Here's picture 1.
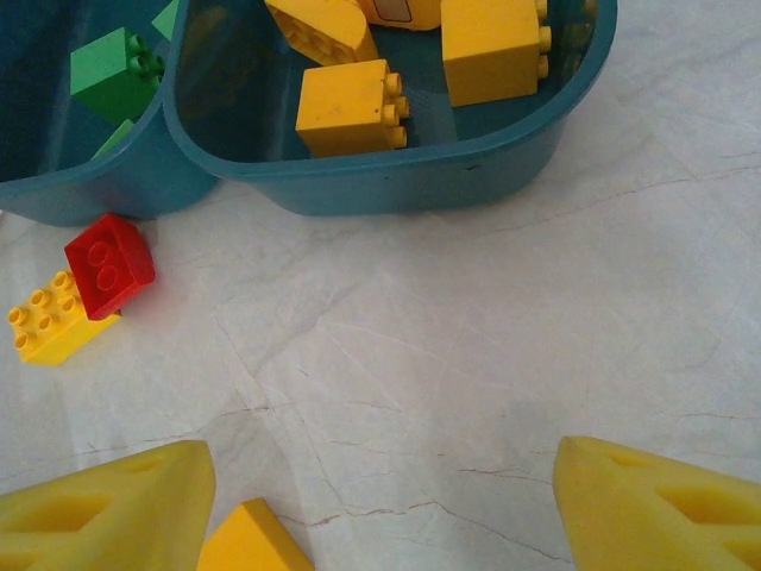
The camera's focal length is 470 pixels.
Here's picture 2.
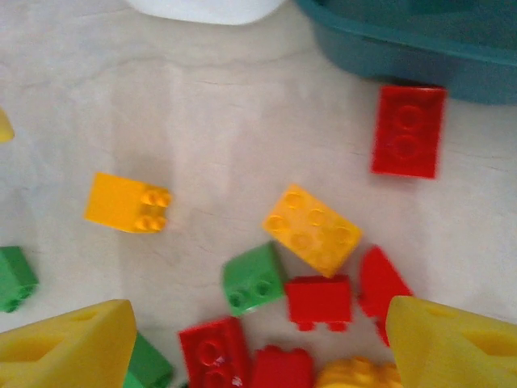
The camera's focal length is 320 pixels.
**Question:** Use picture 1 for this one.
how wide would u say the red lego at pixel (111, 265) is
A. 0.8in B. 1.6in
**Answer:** B

